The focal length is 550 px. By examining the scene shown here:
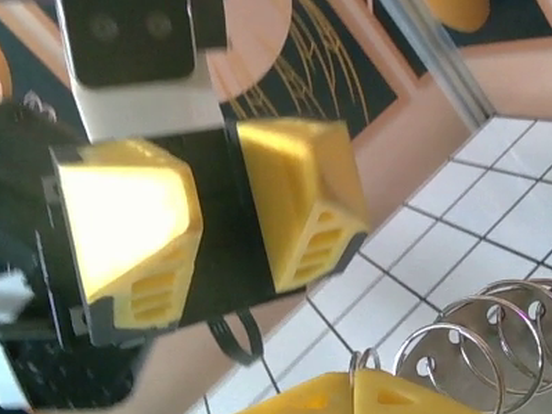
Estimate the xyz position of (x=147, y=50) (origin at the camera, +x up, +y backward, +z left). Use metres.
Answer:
(0.055, -0.198, 0.045)

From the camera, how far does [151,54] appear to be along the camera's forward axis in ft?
0.65

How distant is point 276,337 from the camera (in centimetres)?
77.9

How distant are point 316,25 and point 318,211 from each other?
2.320 feet

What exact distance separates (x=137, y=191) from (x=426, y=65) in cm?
79.3

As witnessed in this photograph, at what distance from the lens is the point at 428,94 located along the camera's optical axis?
33.46 inches

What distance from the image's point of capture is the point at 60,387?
287 millimetres

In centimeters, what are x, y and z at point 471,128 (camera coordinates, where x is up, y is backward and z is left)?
(13.0, -87.0, -32.2)

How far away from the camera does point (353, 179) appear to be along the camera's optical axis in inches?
5.96

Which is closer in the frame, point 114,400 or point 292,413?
point 292,413

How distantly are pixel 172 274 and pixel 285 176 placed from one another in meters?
0.04

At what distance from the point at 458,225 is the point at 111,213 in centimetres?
60.4

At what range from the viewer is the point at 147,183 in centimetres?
12.4

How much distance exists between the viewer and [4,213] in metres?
0.25

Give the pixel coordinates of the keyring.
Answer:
[549, 326]

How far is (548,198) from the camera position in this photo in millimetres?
582

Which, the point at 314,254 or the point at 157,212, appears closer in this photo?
the point at 157,212

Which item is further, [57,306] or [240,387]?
[240,387]
